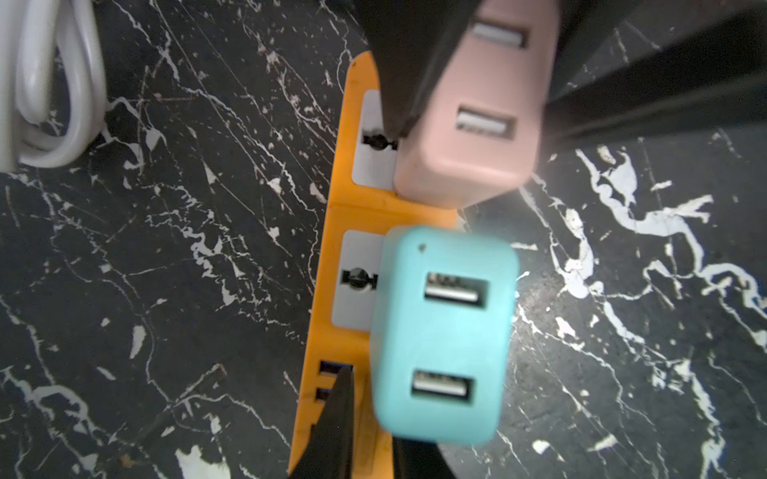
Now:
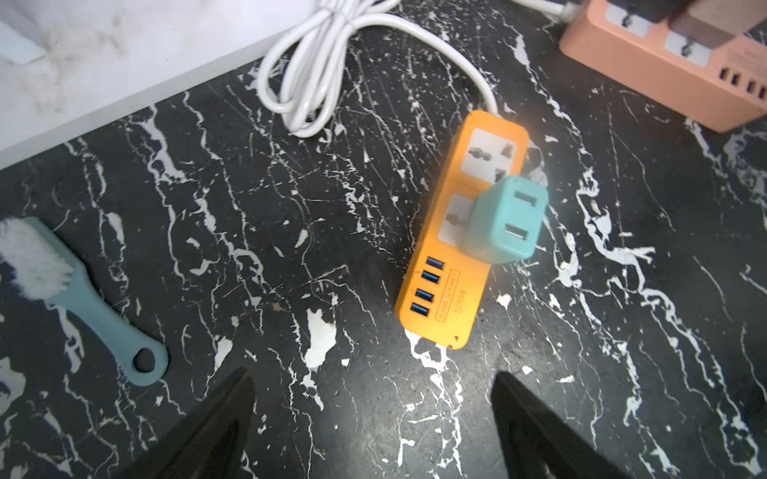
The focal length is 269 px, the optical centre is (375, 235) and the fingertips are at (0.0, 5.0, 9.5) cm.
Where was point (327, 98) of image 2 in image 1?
[71, 90]
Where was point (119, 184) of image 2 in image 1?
out of view
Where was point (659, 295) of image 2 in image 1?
[729, 271]
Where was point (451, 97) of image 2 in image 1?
[329, 27]
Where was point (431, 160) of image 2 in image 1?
[319, 148]
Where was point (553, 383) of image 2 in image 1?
[584, 455]
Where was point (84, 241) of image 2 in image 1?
out of view
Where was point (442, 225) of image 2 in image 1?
[336, 293]
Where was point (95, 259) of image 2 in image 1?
out of view
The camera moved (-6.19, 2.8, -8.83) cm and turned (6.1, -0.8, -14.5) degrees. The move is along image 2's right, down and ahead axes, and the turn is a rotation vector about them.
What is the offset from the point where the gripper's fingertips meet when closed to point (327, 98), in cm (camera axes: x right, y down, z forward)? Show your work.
Same point in image 1: (71, 90)
Lens distortion: small
With the camera's turn undone = (71, 90) rotated by (-6.1, 0.8, 14.5) degrees = (136, 62)
Shift in x = 136 - 327 = -191 px
Pixels from centre = 136 - 375 = -239 px
Depth = (focal length * move right - pixels from centre * move ahead) / shift = (269 * (-6.19) - (-239) * (-8.83)) / (-191) = (-1665.11 - 2110.37) / (-191) = -3775.48 / (-191) = 19.8 cm
Right of the camera ~ -3.5 cm
Down from the camera ~ -9.4 cm
Offset = (right, down, depth) - fingertips = (-3.5, -9.4, 19.8) - (0.0, 5.0, 9.5) = (-3.5, -14.4, 10.3) cm
Is that point where the fingertips would close? no
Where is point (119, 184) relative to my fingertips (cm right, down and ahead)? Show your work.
Same point in image 1: out of view, so can't triangulate
Depth ~ 21.4 cm
Right of the camera ~ -20.5 cm
Down from the camera ~ -3.8 cm
Offset = (right, down, depth) - fingertips = (-20.5, -3.8, 21.4) - (0.0, 5.0, 9.5) = (-20.5, -8.8, 11.9) cm
Is that point where the fingertips would close? no
